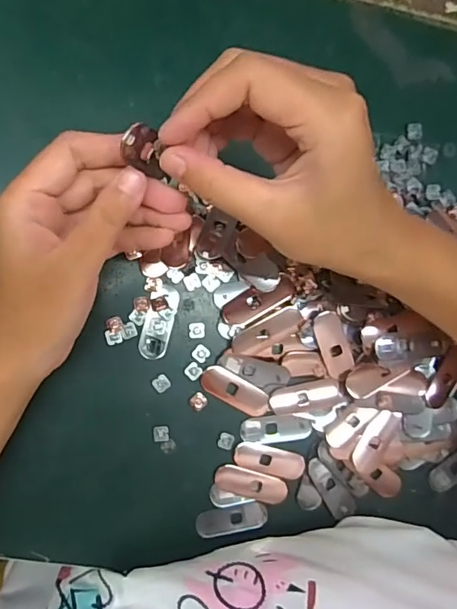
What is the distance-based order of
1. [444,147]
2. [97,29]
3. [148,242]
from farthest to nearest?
1. [444,147]
2. [97,29]
3. [148,242]

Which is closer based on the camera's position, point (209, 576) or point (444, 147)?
point (209, 576)

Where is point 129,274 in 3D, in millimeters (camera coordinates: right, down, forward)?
(-66, -18, 315)

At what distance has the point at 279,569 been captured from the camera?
0.276 meters

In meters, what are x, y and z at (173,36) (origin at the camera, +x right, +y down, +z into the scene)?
(-0.038, -0.165, 0.322)

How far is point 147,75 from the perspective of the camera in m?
0.318

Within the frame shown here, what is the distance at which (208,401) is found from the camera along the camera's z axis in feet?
1.077

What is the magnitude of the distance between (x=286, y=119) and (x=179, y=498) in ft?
0.789

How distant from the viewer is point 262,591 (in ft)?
0.853

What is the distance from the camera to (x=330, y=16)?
0.354m

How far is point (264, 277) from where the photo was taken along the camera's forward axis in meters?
0.335

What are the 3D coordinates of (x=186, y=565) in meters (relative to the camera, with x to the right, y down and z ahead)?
(-0.027, 0.160, 0.288)

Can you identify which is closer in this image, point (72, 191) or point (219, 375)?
point (72, 191)

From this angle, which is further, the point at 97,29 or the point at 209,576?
the point at 97,29

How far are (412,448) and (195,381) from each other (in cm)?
16.0

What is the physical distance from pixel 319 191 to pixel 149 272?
0.132m

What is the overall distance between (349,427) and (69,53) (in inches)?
11.83

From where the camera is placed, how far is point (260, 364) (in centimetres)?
33.8

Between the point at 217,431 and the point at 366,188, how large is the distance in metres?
0.180

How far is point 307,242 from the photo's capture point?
9.38 inches

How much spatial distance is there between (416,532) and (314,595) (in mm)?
94

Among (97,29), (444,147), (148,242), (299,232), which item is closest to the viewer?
(299,232)

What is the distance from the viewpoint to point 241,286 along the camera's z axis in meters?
0.335
